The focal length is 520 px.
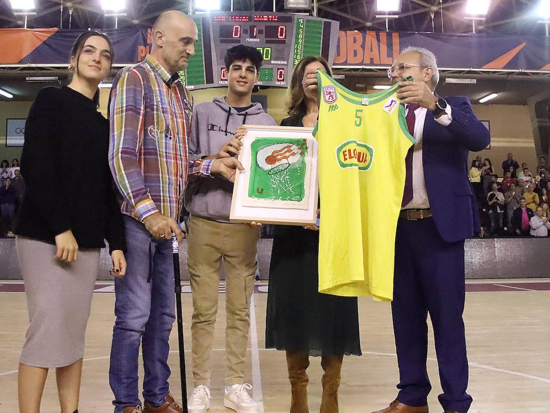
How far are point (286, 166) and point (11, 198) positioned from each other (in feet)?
34.3

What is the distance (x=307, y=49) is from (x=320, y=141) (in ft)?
19.7

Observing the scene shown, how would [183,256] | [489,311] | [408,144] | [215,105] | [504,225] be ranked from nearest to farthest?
1. [408,144]
2. [215,105]
3. [489,311]
4. [183,256]
5. [504,225]

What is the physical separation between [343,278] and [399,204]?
42cm

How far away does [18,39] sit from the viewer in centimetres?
1011

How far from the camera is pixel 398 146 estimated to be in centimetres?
231

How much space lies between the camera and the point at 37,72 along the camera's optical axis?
435 inches

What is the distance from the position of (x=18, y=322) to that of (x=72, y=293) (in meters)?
3.72

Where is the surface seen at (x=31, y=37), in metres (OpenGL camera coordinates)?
(-4.70, 3.26, -10.08)

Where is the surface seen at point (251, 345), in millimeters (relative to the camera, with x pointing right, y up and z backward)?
(-190, -1125, -4196)

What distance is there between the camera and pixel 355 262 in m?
2.19

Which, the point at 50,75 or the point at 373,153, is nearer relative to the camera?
the point at 373,153

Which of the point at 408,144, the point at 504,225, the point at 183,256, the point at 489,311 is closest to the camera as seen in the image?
the point at 408,144

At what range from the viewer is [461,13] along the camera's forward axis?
12558 millimetres

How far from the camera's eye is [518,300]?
6.81m

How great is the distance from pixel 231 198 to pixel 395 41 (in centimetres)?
810

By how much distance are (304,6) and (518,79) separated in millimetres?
7807

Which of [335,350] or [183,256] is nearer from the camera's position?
[335,350]

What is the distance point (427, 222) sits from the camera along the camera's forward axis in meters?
2.39

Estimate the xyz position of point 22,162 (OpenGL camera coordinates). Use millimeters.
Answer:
(-932, 163, -1932)

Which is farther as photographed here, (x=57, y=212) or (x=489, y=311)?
(x=489, y=311)

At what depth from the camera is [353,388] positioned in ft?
9.84

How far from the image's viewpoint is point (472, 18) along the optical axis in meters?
11.5
